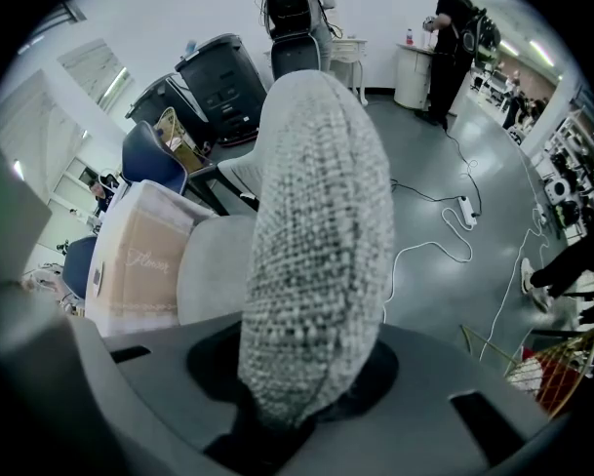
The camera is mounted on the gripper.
I'd like the distance from the camera to the spot at (431,252). In cm, please. Answer: Around 67.5 centimetres
How much distance separates the camera from the spot at (407,281)? In cm, please. Answer: Around 66.1 centimetres
Quick one: how much further out is the spot at (372,116) than the spot at (393,185)? In cm, please. Answer: Around 31.1 centimetres
Am I right that the spot at (402,142) is closer to the camera than the spot at (200,182), or not? Reply YES or NO. Answer: NO
what depth is the spot at (229,107) at
In cm, please. Answer: Around 102.7 centimetres
I want to know how far the spot at (200,182) is from the spot at (402,142). In cm, please. Answer: Around 149.4 centimetres
